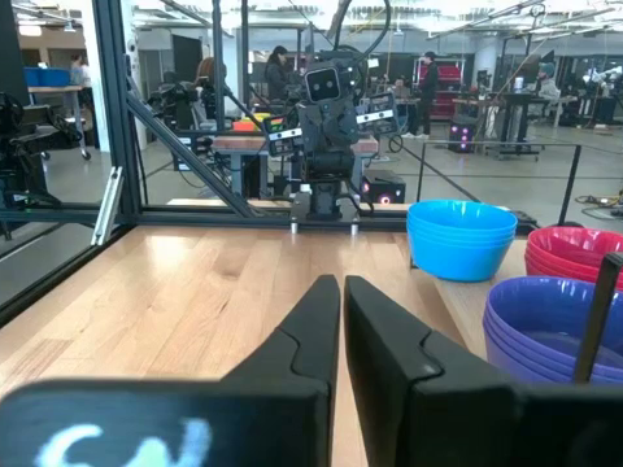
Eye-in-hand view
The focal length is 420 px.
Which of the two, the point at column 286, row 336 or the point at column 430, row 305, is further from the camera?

the point at column 430, row 305

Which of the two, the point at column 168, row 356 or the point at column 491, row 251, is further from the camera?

the point at column 491, row 251

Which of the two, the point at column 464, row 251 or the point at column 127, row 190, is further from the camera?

the point at column 127, row 190

